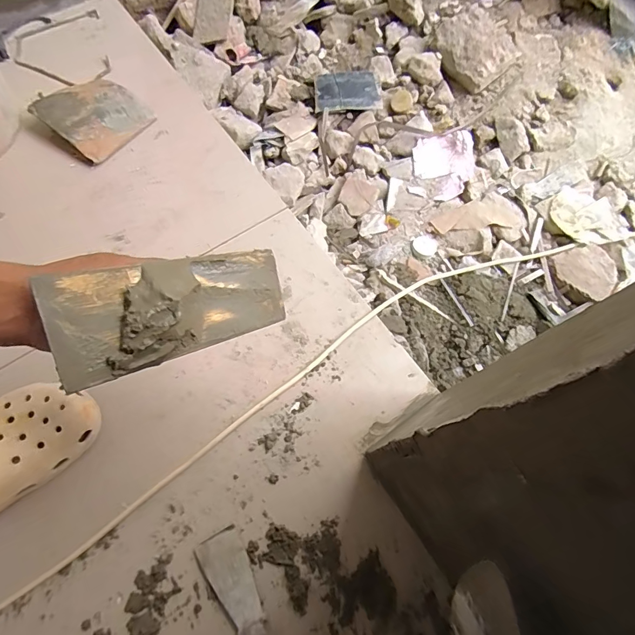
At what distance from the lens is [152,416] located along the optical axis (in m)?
0.51

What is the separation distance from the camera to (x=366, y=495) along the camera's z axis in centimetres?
48.0

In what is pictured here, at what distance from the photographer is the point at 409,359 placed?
54.8cm

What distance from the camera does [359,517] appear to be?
47.2 cm

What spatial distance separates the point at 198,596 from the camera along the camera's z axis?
43.9 cm

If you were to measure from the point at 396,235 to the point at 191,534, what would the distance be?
533 mm

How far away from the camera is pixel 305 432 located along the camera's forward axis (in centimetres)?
50.8

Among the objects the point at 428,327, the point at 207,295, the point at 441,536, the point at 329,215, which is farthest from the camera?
the point at 329,215

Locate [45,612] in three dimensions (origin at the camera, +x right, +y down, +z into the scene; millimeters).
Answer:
(-286, 310, 427)

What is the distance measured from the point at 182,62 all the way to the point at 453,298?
0.68 metres

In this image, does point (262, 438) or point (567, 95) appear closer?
point (262, 438)

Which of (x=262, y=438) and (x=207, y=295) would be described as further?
(x=262, y=438)

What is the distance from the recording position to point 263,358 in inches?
21.31

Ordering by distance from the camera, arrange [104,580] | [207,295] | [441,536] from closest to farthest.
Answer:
[207,295] < [441,536] < [104,580]

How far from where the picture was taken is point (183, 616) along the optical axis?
0.43 metres

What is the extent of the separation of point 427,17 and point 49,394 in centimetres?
93.2

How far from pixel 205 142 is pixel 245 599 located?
2.159ft

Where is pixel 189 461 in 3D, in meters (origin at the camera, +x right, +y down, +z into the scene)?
(-0.153, 0.173, 0.487)

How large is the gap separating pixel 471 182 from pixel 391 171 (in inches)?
5.62

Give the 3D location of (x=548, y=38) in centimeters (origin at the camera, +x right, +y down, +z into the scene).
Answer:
(44.8, -54.0, 78.7)

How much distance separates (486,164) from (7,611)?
0.92m

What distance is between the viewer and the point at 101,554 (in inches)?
17.67

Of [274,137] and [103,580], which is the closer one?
[103,580]
